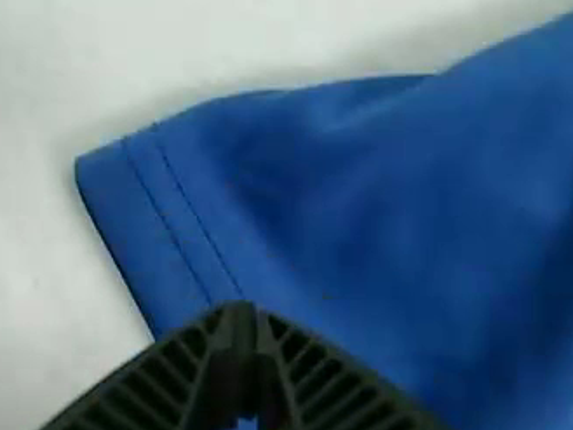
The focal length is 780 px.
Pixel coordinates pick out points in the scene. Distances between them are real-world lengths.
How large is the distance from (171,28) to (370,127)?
0.050m

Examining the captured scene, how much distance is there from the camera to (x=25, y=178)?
0.189 metres

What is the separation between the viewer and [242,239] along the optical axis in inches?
7.30

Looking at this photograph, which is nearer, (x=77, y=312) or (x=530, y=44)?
(x=530, y=44)

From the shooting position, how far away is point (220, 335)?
117 mm

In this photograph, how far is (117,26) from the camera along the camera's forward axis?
0.176 m

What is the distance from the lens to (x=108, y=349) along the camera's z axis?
20.3cm

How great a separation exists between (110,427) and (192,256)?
0.290ft

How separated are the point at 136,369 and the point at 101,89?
0.091 metres

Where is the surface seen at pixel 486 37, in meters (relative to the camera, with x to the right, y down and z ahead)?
(0.044, -0.039, 0.174)

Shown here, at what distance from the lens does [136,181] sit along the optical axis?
0.183 m

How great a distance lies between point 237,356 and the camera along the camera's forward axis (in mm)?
115

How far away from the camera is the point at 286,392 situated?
0.104 metres

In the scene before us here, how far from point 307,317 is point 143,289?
0.132 feet

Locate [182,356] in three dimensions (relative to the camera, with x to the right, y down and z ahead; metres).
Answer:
(-0.015, 0.020, 0.113)

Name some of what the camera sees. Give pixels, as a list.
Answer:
- blue shirt [521,268]
